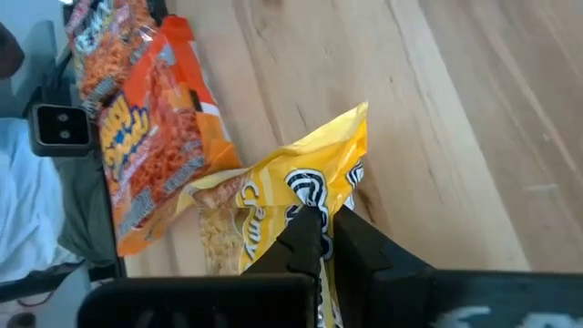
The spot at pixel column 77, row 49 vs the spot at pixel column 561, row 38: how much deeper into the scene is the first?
The offset in depth of the spot at pixel column 77, row 49 relative to the spot at pixel column 561, row 38 is 0.163 meters.
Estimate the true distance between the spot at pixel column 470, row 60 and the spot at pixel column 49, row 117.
The straight-line distance between the spot at pixel column 470, row 60 and the spot at pixel column 49, row 117 is 0.350 meters.
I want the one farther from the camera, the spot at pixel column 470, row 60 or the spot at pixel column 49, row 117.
Of the spot at pixel column 470, row 60 and the spot at pixel column 49, row 117, the one farther from the camera is the spot at pixel column 49, row 117.
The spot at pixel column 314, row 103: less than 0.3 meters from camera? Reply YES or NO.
YES
